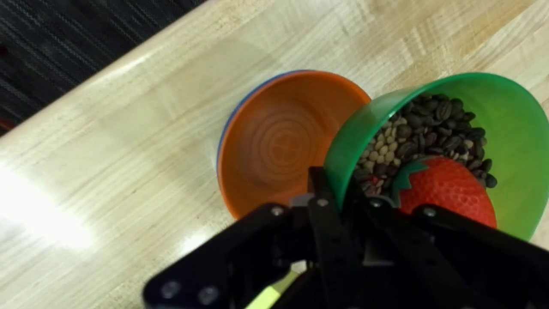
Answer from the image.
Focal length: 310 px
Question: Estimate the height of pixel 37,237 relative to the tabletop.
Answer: Its height is 0.0 centimetres.

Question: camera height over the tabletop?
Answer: It's 23.5 centimetres up.

